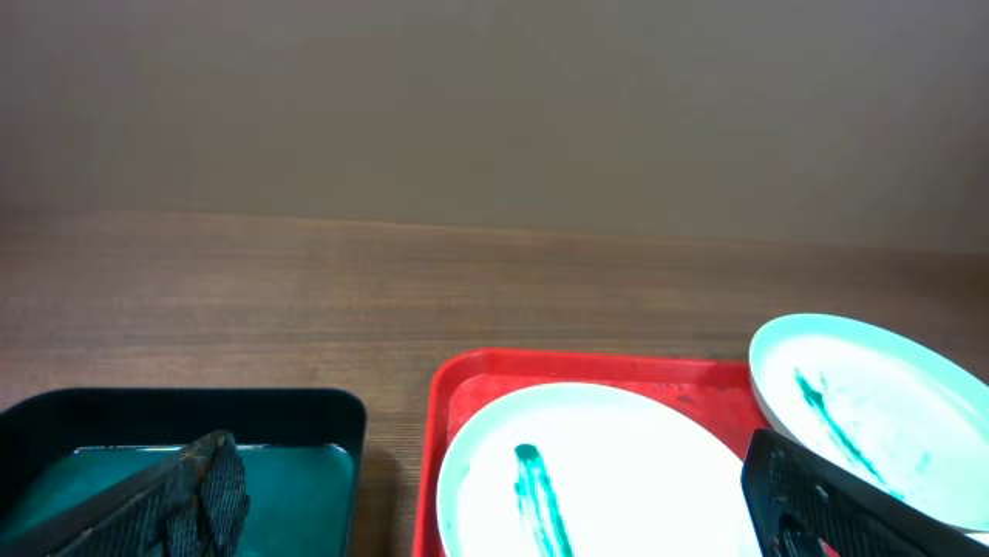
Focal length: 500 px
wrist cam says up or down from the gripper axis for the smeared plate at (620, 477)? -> down
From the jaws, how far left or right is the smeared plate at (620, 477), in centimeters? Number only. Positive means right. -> 7.7
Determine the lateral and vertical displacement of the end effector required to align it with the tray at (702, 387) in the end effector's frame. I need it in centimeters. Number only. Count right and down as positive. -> (16.1, 17.5)
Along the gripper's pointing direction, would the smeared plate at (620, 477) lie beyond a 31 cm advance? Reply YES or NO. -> NO
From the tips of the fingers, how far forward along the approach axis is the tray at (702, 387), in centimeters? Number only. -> 24.3
